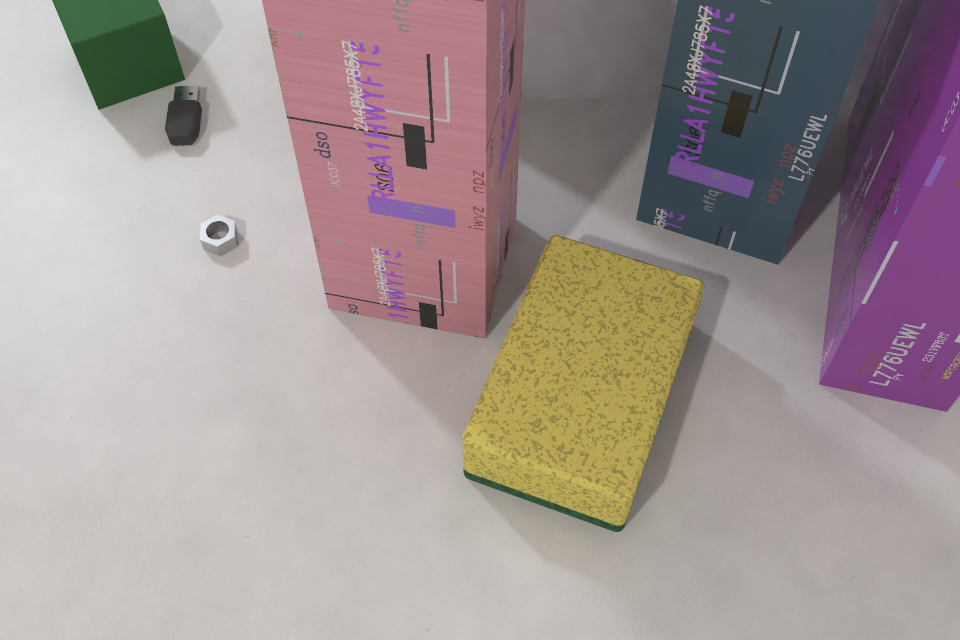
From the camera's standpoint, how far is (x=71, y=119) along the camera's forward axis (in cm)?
59.0

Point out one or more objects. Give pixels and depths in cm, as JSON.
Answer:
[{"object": "USB stick", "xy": [184, 116], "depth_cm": 57.7}, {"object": "cube", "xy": [120, 47], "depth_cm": 56.8}]

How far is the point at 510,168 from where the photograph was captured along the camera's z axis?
49.3 cm

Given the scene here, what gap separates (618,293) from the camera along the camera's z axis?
49.1 cm

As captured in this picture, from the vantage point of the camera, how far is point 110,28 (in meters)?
0.559

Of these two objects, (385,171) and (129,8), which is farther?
(129,8)

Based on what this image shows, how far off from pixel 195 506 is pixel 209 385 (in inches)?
2.24

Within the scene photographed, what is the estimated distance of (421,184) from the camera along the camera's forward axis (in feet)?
1.424

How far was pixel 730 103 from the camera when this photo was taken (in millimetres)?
469

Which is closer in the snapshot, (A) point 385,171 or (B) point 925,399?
(A) point 385,171

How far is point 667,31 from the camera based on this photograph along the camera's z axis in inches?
21.92

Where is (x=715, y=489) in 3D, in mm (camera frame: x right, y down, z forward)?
(98, 71, 484)

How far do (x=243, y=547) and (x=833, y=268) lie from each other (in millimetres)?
292

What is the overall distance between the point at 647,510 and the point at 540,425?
62 millimetres

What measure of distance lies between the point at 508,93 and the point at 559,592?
197mm

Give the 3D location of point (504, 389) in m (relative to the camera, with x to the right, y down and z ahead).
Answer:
(0.010, 0.028, 0.467)

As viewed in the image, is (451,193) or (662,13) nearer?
(451,193)

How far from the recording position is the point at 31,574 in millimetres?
465
